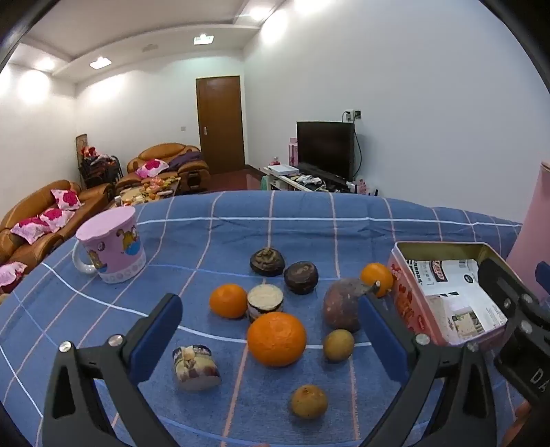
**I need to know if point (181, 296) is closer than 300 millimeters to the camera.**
yes

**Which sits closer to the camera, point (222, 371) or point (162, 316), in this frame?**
point (162, 316)

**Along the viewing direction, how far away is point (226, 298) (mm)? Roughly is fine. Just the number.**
187

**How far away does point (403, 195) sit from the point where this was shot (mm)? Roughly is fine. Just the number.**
1160

